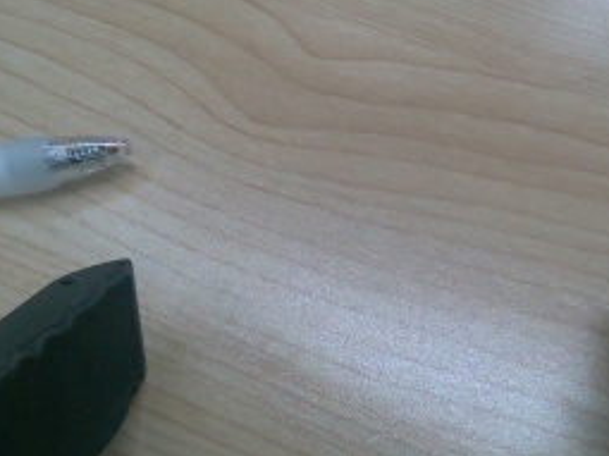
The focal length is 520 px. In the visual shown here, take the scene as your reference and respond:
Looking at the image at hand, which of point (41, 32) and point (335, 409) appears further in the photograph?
point (41, 32)

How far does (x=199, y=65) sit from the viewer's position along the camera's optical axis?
0.447 feet

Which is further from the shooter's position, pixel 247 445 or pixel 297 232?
pixel 297 232

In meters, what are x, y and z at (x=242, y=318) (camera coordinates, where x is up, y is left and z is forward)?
(-0.018, 0.012, 0.103)

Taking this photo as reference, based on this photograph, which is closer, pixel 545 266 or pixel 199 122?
pixel 545 266

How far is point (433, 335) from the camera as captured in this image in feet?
0.321

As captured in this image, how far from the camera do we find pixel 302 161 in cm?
12.0

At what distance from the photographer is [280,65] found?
13.5 centimetres

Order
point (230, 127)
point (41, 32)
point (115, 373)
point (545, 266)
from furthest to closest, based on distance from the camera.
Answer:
1. point (41, 32)
2. point (230, 127)
3. point (545, 266)
4. point (115, 373)

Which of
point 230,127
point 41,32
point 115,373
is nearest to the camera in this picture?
point 115,373

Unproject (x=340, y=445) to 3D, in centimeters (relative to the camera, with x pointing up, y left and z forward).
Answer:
(-3.8, -0.6, 9.0)

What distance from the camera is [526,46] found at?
13.2 cm

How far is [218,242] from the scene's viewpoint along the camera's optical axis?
0.364 ft

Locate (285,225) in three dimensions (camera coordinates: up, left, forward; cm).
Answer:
(0.0, 0.4, 11.2)

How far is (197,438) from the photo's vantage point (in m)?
0.092

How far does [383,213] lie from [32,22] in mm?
111

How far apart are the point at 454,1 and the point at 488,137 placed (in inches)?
1.86

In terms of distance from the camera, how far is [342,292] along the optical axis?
10.4 centimetres

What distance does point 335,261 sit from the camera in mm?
107

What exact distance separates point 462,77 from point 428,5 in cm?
2.7

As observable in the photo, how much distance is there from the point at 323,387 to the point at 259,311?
0.065 ft

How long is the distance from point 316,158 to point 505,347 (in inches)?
2.27
